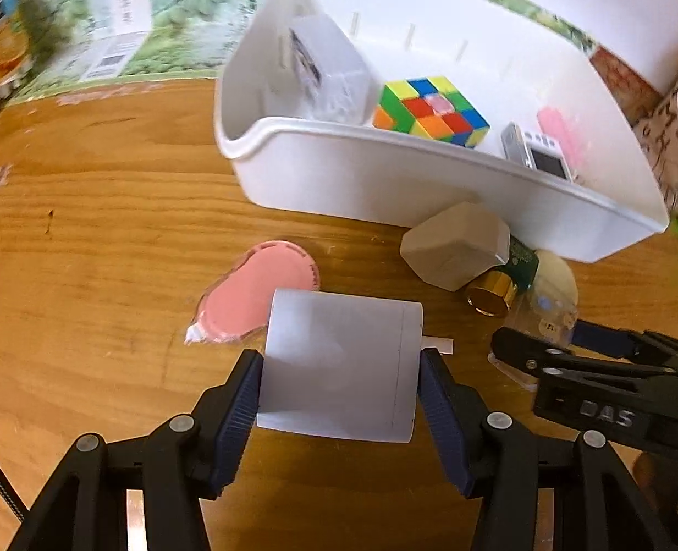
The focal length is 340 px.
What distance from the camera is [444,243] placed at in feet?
0.55

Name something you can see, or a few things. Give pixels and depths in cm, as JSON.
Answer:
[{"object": "white charger block", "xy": [339, 367], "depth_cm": 11.0}, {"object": "pink case", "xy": [254, 295], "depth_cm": 17.2}, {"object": "wooden table", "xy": [78, 232], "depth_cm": 18.3}]

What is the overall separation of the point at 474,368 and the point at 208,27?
1.340 ft

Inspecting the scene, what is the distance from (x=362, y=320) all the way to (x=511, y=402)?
0.14 meters

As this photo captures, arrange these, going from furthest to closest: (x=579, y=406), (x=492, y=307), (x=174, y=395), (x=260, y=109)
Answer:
(x=260, y=109) → (x=492, y=307) → (x=174, y=395) → (x=579, y=406)

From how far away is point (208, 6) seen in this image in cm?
25.7

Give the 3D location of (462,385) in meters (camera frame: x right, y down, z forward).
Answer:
(0.036, 0.032, 0.091)

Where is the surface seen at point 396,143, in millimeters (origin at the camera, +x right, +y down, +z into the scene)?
(24, -56, 134)

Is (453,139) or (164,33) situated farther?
(164,33)

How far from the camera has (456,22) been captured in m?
0.26

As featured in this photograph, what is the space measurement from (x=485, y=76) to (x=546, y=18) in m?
0.11

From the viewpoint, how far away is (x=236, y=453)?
8.0 centimetres

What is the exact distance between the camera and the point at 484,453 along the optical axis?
6.8cm

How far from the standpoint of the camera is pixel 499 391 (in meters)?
0.19

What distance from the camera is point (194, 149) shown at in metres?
0.22

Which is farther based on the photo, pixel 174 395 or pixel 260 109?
pixel 260 109

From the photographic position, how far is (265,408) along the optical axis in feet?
0.36

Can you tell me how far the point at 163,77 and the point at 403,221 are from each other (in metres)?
0.26
